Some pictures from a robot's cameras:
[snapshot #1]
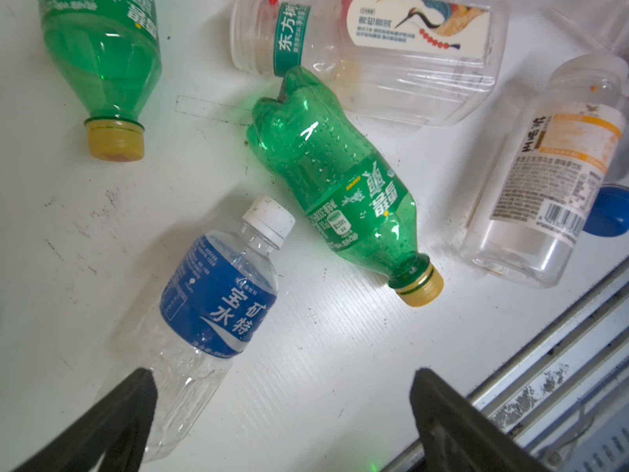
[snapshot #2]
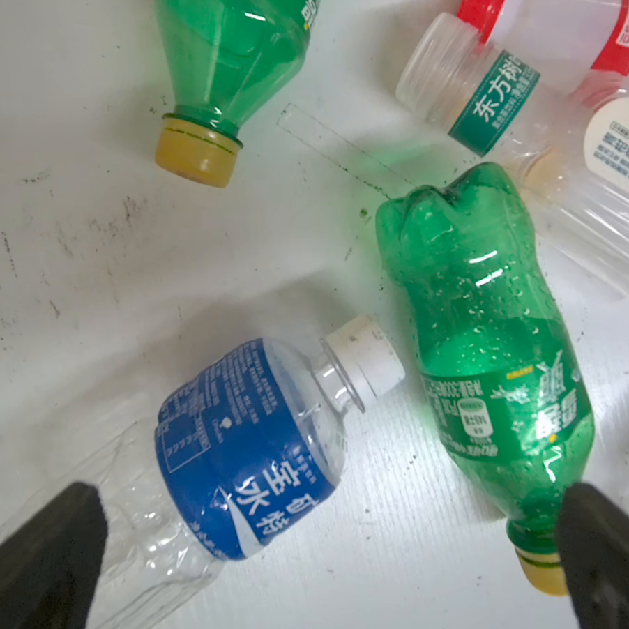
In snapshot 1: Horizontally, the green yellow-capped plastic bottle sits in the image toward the left.
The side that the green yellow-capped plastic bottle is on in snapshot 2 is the right.
